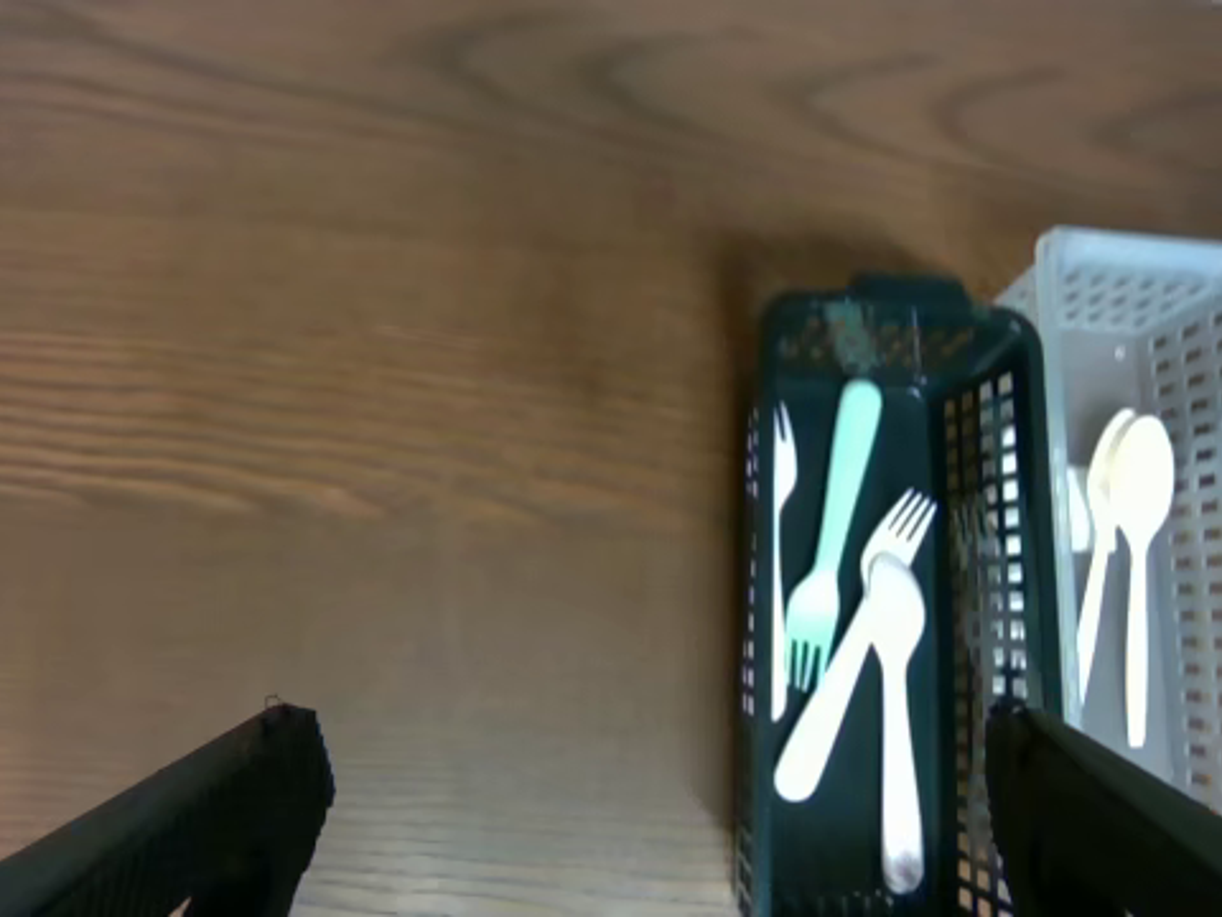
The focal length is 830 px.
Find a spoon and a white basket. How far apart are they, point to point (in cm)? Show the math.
Spoon: at (1141, 462), depth ≈ 42.8 cm
White basket: at (1164, 314), depth ≈ 43.5 cm
Offset in the image plane ≈ 8.0 cm
Depth offset = 43.5 − 42.8 = 0.7 cm
Distance = √(offset in the image plane² + depth offset²) = √(8.0² + 0.7²) = 8.0 cm
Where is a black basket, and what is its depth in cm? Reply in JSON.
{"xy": [899, 332], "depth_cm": 37.5}
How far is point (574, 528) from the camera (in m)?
0.406
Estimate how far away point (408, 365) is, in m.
0.409
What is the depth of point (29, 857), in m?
0.061
